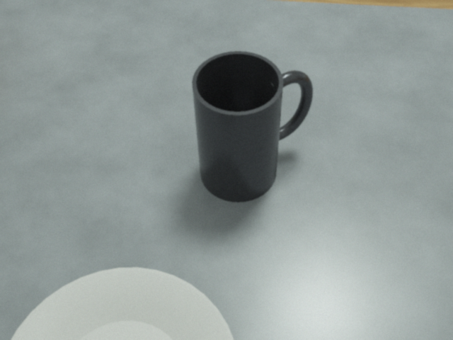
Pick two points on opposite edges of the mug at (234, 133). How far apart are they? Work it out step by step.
Actual size ≈ 12.1 cm
Endpoints: (211, 193), (265, 57)
Size in the image = √((265 − 211)² + (193 − 57)²) = 146 px
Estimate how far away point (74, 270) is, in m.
0.45
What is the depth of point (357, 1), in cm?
174.8
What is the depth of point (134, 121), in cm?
54.5
